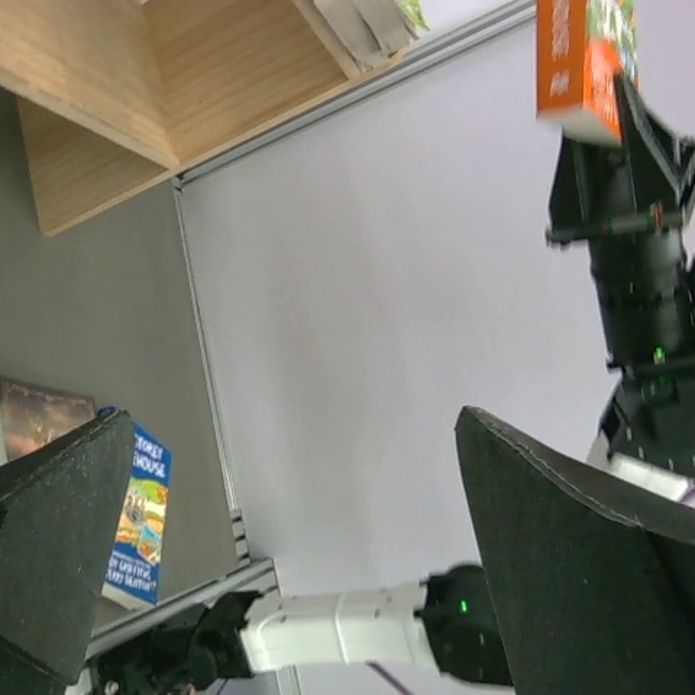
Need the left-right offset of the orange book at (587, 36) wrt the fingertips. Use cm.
14.0 centimeters to the right
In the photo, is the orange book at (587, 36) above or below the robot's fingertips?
above
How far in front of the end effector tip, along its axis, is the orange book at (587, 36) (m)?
0.208 meters
